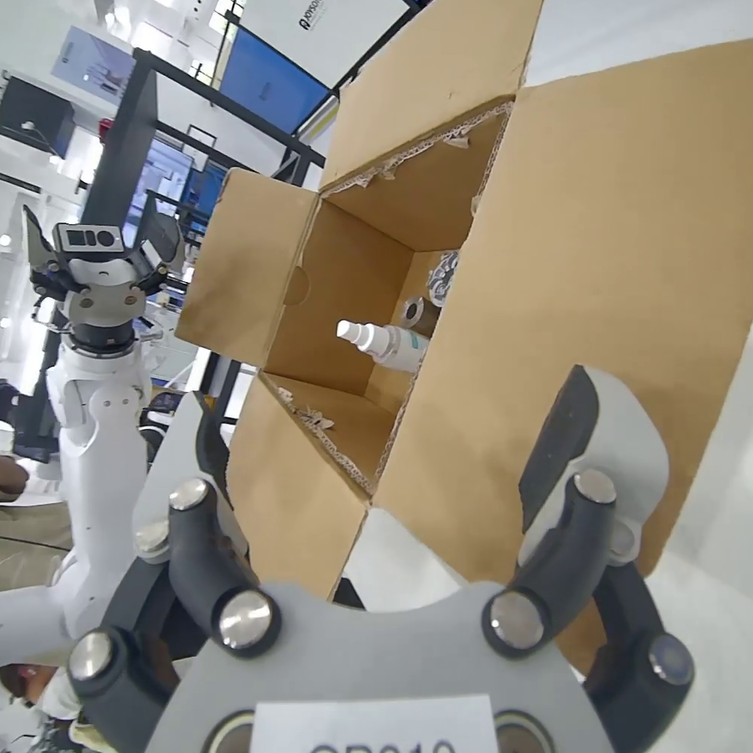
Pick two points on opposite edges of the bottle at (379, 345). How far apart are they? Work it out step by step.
True size ≈ 3.4 cm
Opposite edges: (375, 361), (386, 325)
Size in pixels = √((386 − 375)² + (361 − 325)²) = 38 px
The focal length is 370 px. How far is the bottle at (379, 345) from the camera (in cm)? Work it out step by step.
Distance from the camera = focal length × true size / size in pixels = 370 × 3.4 / 38 = 33.1 cm
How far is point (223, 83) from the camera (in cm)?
299.0
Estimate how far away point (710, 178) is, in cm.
11.1
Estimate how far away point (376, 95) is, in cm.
32.9
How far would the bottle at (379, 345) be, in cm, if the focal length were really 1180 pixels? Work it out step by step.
Distance from the camera = focal length × true size / size in pixels = 1180 × 3.4 / 38 = 105.6 cm
